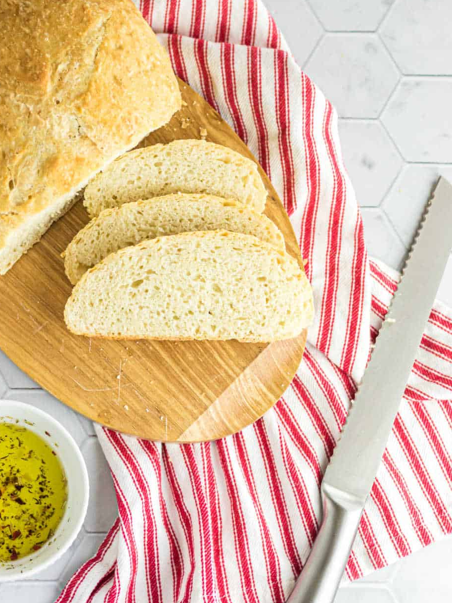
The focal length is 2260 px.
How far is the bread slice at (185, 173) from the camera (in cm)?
136.7
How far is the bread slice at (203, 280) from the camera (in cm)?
135.0
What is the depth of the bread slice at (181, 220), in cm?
136.0
